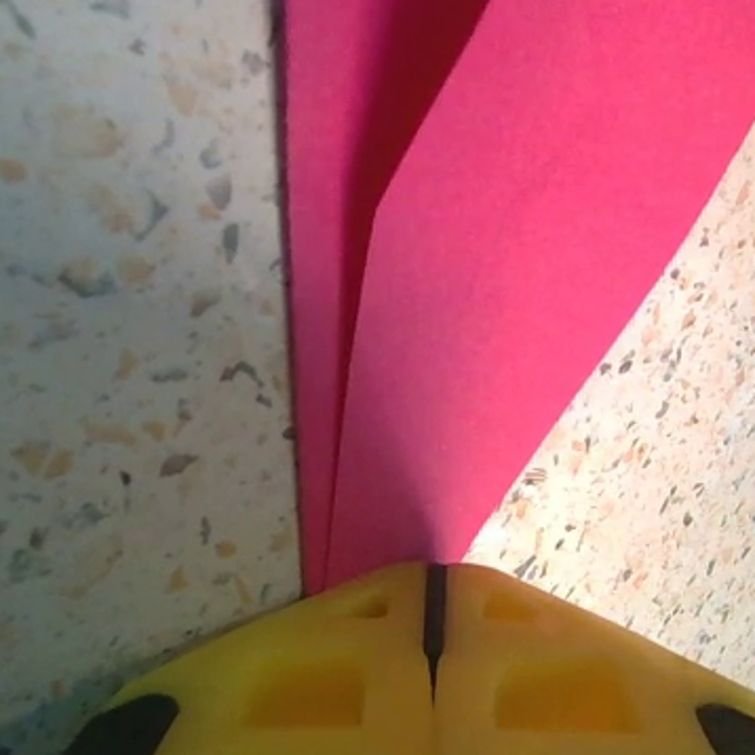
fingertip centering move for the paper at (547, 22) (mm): right: 10 / up: 62
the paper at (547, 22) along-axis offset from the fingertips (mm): 13
